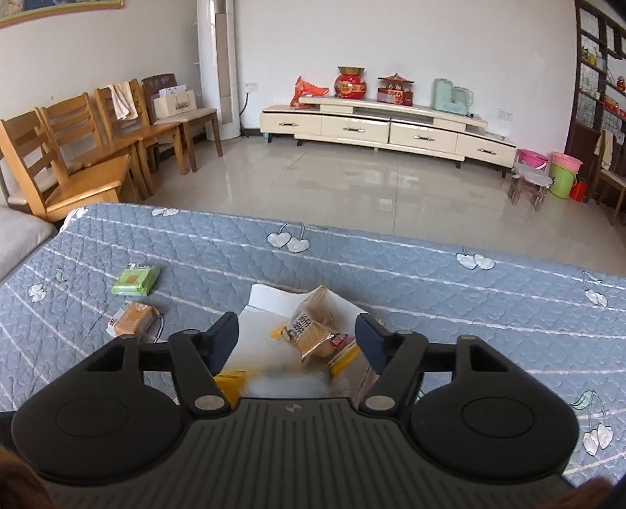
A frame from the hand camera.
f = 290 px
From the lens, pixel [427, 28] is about 1.62 meters away.
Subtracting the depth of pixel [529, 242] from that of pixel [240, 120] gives 1.33 meters.
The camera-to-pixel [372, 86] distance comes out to 2.06 meters.
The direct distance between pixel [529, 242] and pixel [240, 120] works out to 2.53 meters.
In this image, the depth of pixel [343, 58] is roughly 1.99 meters.
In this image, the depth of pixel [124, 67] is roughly 1.45 meters.
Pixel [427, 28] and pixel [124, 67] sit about 2.27 meters from each other.
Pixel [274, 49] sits 2.08 meters from the camera.
